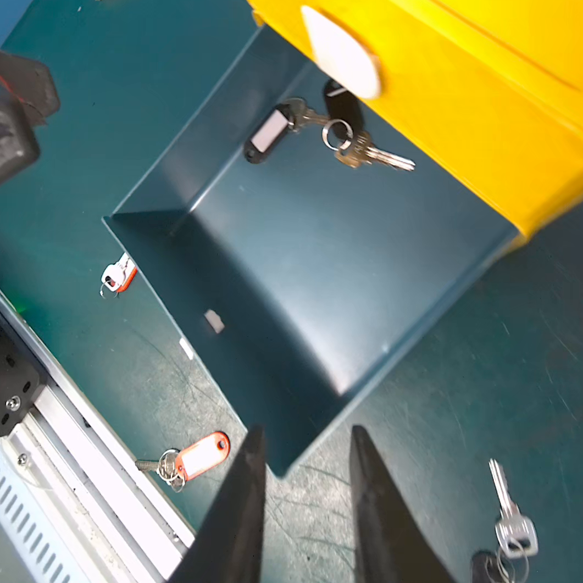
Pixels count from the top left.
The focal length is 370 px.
Query: In the wrist-mounted camera's picture, how far above or below the tool's aim does the silver key at column 516, row 536 appear?
Result: A correction of 0.191 metres down.
Query: Still short of the silver key at column 516, row 536 after the jaws advance 0.05 metres straight ahead? (Y/N)
Result: Y
Query: If the gripper were to line up with the silver key at column 516, row 536, would it shift left or right?
Result: Right for the silver key at column 516, row 536.
